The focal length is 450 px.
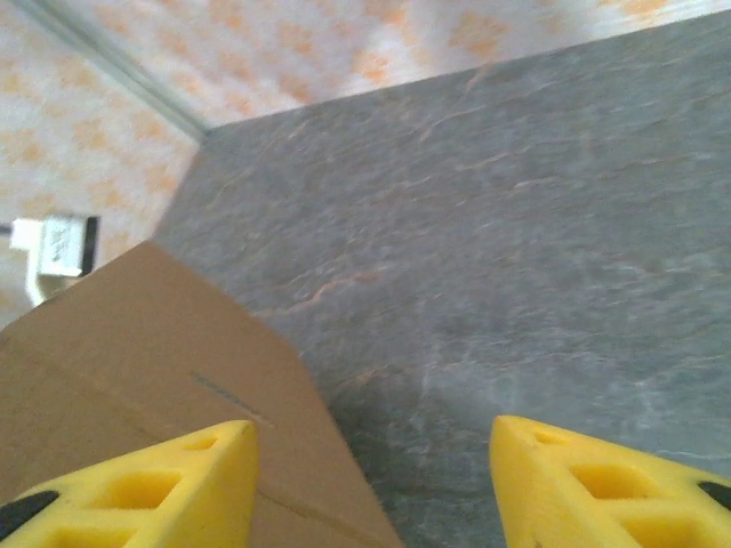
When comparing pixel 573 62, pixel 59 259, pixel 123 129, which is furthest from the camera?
pixel 123 129

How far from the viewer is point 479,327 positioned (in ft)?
1.114

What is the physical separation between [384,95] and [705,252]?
39.3cm

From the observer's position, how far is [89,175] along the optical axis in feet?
2.342

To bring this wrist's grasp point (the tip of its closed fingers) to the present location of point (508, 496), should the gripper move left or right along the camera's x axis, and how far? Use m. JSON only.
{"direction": "right", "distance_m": 0.026}

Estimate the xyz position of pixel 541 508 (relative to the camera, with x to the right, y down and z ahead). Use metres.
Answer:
(0.026, 0.037, 0.068)

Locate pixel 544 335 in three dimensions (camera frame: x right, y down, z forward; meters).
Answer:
(0.120, 0.045, 0.308)

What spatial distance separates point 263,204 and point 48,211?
1.172ft

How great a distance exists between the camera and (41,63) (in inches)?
25.71

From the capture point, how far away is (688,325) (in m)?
0.261

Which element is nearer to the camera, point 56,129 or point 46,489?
point 46,489

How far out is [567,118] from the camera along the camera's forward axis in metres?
0.376

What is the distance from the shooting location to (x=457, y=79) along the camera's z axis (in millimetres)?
482

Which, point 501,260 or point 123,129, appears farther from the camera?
point 123,129

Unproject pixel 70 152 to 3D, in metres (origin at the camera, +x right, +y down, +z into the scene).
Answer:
(-0.469, -0.184, 0.691)

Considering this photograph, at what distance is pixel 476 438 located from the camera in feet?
0.995

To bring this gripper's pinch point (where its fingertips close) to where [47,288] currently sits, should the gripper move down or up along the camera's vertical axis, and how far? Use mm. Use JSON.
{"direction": "up", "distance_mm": 23}

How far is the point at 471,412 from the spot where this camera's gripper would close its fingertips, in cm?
24.1

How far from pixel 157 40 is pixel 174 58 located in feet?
0.109

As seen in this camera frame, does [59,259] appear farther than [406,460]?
No

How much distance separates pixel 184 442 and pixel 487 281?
30.1 centimetres

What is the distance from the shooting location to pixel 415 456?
0.324 meters

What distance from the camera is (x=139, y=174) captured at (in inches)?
30.37

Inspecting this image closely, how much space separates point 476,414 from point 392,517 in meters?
0.094

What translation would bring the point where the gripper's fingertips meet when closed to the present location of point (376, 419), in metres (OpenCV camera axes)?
(0.005, 0.084, 0.262)

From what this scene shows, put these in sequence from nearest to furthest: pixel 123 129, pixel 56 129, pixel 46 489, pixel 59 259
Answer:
pixel 46 489
pixel 59 259
pixel 56 129
pixel 123 129

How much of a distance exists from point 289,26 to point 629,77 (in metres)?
0.368
